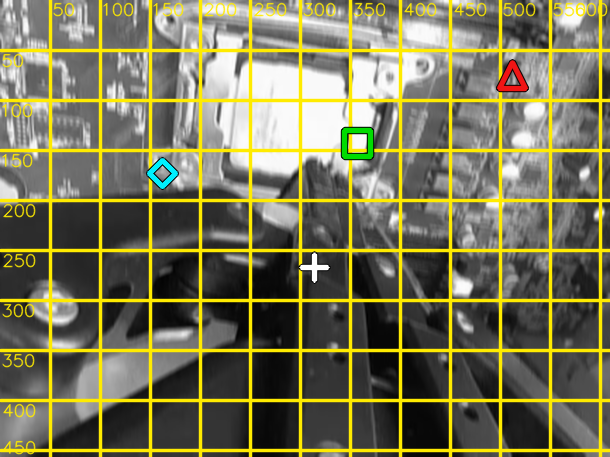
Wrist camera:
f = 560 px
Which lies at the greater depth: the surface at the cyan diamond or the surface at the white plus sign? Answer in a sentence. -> Of the surface at the cyan diamond and the surface at the white plus sign, the one farther from the camera is the surface at the cyan diamond.
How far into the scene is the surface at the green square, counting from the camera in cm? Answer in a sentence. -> The surface at the green square has a depth from the camera of 21.7 cm.
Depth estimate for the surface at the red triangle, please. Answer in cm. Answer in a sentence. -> From where the picture was taken, the surface at the red triangle is about 21.3 cm away.
